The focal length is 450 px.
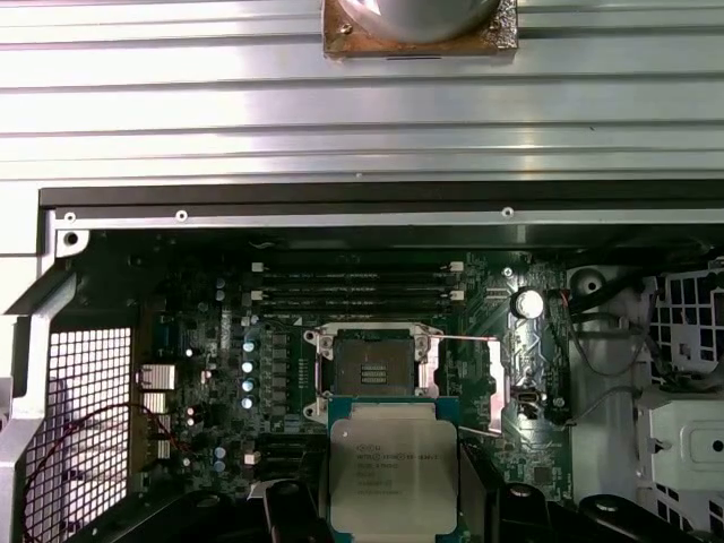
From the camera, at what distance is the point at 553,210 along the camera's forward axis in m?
0.185

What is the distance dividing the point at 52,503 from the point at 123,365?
88 mm

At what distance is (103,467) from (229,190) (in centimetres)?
20.0

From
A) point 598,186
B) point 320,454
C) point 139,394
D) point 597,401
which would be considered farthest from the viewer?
point 597,401

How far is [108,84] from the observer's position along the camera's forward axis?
14.89 inches

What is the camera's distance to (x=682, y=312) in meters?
0.295

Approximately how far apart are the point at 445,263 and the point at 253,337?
0.153m

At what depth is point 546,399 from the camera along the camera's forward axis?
32.5 centimetres

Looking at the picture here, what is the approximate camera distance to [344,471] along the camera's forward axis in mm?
151

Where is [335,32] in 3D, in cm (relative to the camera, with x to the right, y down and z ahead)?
(-2.1, -20.1, 36.4)

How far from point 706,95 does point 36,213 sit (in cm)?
46.2

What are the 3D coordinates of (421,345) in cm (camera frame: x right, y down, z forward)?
(4.4, 4.9, 32.4)

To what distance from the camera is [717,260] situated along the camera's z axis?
26.7 centimetres

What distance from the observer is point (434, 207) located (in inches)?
7.37

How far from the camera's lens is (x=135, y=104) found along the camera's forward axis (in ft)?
1.233

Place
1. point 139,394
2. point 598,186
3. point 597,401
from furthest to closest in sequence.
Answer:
1. point 597,401
2. point 139,394
3. point 598,186

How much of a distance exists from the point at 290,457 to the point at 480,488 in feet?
0.766

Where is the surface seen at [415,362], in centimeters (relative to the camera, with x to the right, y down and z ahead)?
(4.0, 6.2, 32.7)

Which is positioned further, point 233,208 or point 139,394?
point 139,394

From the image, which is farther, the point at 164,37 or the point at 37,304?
the point at 164,37

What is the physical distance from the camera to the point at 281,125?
0.371m

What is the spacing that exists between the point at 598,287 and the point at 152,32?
16.67 inches

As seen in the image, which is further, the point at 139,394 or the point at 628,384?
the point at 628,384
